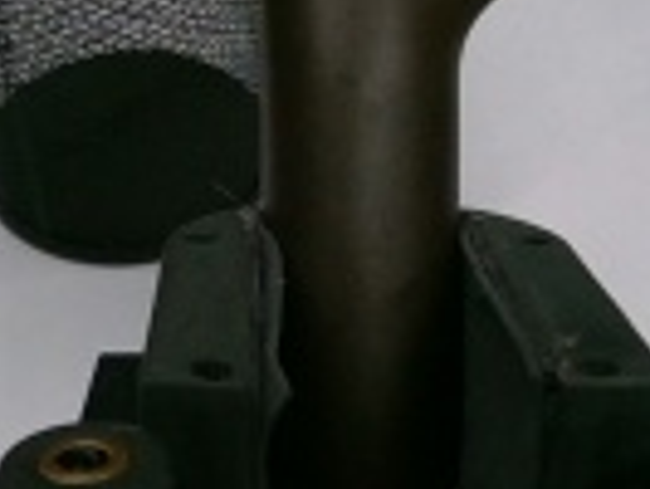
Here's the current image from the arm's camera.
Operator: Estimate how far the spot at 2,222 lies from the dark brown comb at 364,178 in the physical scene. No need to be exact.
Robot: 219 millimetres
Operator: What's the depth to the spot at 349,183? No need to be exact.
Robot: 87 millimetres
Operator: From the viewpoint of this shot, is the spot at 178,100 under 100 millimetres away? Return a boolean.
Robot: False
